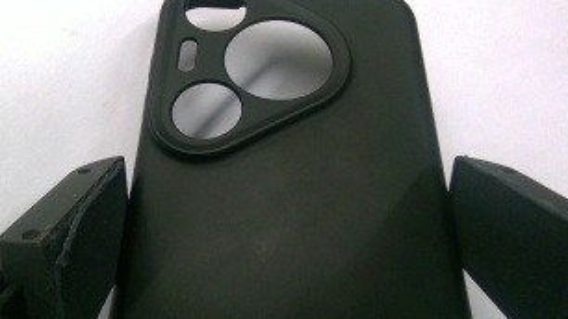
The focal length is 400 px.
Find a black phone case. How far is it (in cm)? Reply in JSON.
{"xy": [292, 293], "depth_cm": 8.2}
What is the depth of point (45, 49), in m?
0.135
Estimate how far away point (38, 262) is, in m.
0.061
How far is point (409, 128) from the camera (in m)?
0.096
